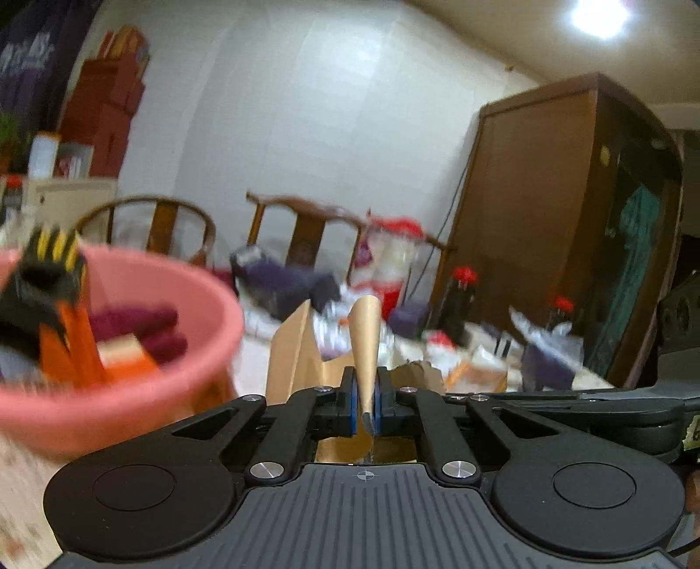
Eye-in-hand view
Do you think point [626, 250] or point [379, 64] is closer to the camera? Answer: Looking at point [626, 250] and point [379, 64], the camera sits closer to point [626, 250].
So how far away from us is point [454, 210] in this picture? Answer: The range from the camera to point [454, 210] is 167 centimeters.
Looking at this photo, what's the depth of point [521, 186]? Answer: The camera's distance to point [521, 186] comes out to 120 centimeters.
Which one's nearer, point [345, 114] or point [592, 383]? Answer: Looking at point [345, 114] and point [592, 383], what sits nearer the lens is point [592, 383].
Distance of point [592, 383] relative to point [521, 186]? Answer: Between point [521, 186] and point [592, 383], the distance is 87 centimeters.
